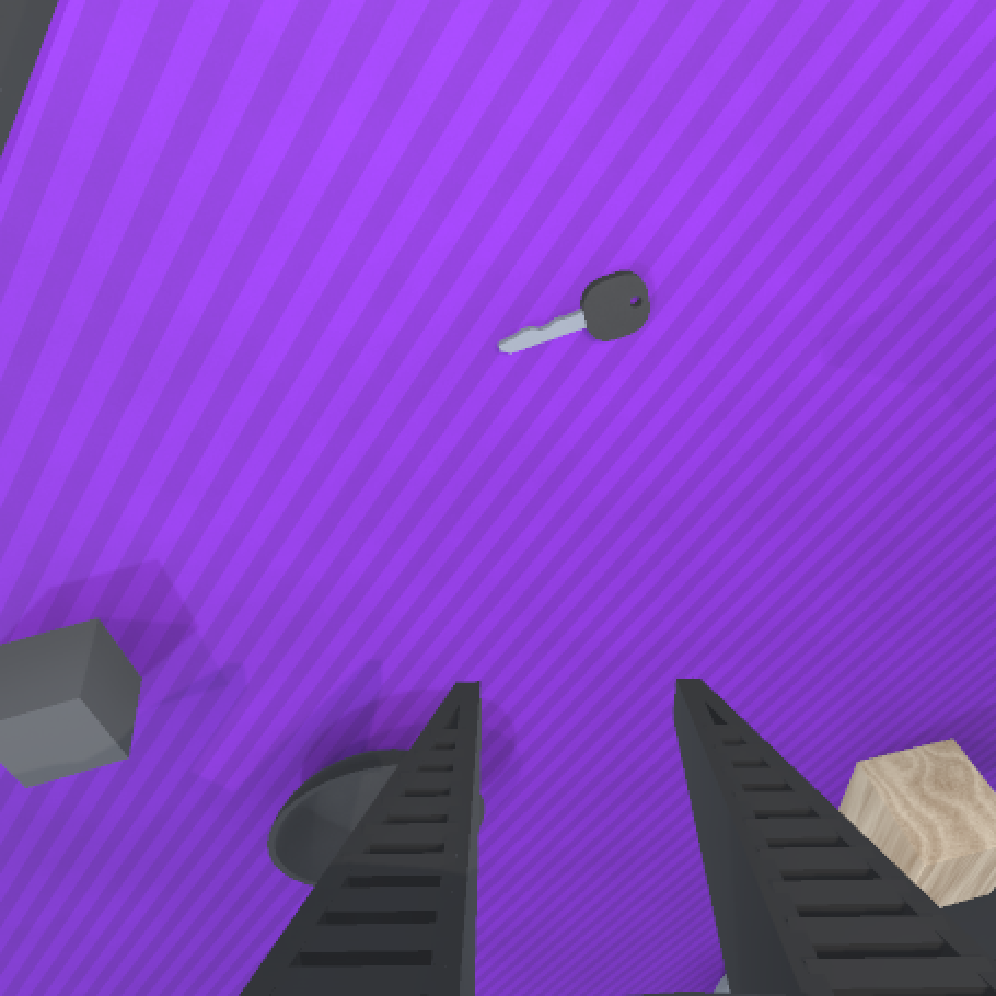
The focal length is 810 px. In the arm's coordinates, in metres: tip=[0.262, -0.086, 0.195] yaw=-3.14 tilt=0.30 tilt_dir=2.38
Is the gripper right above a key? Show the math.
Key: pixel (594, 314)
Where the gripper would land: (437, 311)
Offset right in the image ≈ 0.048 m
Offset up in the image ≈ -0.005 m
Image right, in the arm's axes = (cos(yaw), sin(yaw)) = (cos(-3.14), sin(-3.14)) = (-1.000, -0.002)
Image up, in the arm's axes = (-sin(yaw), cos(yaw)) = (0.002, -1.000)
Move = offset right * image right + offset up * image up = 0.048 * (-1.000, -0.002) + (-0.005) * (0.002, -1.000) = (-0.048, 0.005) m
New position = tip + move = (0.262, -0.086) + (-0.048, 0.005) = (0.214, -0.081) m
Length of the move = sqrt((-0.048)^2 + 0.005^2) = 0.048 m
Lined up (within 0.02 m)? 0.048 >= 0.02, so no
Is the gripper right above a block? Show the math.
Block: pixel (58, 703)
Where the gripper would land: (437, 311)
Offset right in the image ≈ -0.132 m
Offset up in the image ≈ -0.103 m
Image right, in the arm's axes = (cos(yaw), sin(yaw)) = (cos(-3.14), sin(-3.14)) = (-1.000, -0.002)
Image up, in the arm's axes = (-sin(yaw), cos(yaw)) = (0.002, -1.000)
Move = offset right * image right + offset up * image up = -0.132 * (-1.000, -0.002) + (-0.103) * (0.002, -1.000) = (0.132, 0.103) m
New position = tip + move = (0.262, -0.086) + (0.132, 0.103) = (0.394, 0.017) m
Length of the move = sqrt(0.132^2 + 0.103^2) = 0.167 m
Lined up (within 0.02 m)? 0.167 >= 0.02, so no
